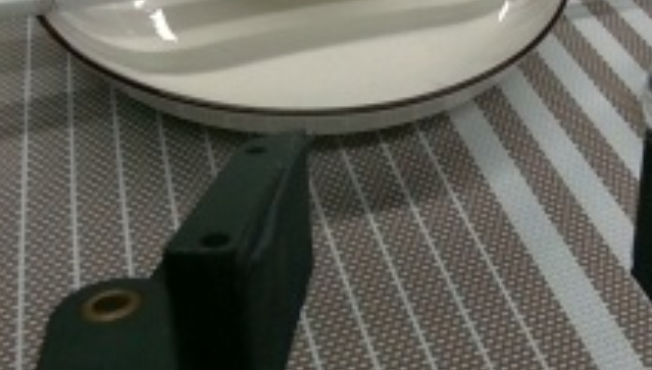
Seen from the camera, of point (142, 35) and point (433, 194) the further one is point (142, 35).
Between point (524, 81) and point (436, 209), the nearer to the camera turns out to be point (436, 209).
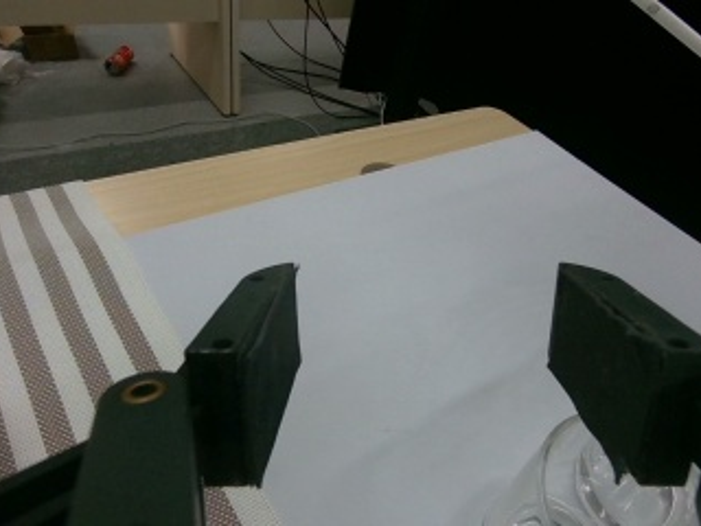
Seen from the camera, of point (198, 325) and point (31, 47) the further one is point (31, 47).
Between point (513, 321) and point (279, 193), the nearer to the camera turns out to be point (513, 321).
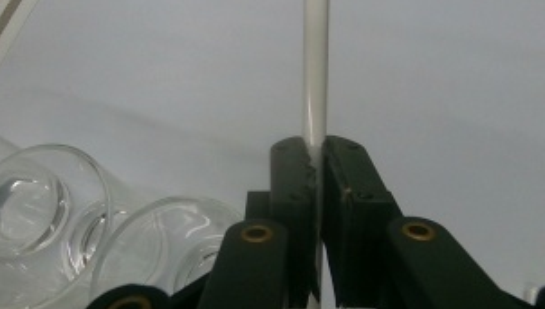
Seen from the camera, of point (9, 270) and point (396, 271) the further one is point (9, 270).
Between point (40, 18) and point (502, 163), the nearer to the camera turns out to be point (502, 163).
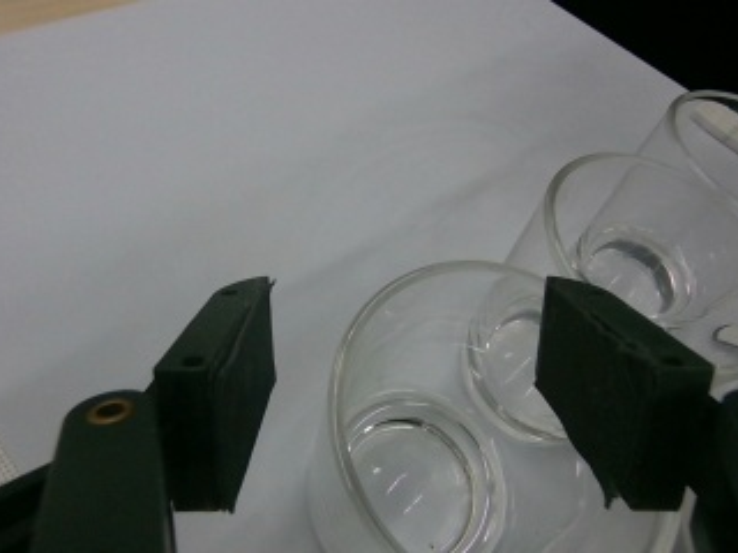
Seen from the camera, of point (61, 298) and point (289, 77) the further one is point (289, 77).
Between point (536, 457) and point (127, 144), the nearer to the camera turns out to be point (536, 457).
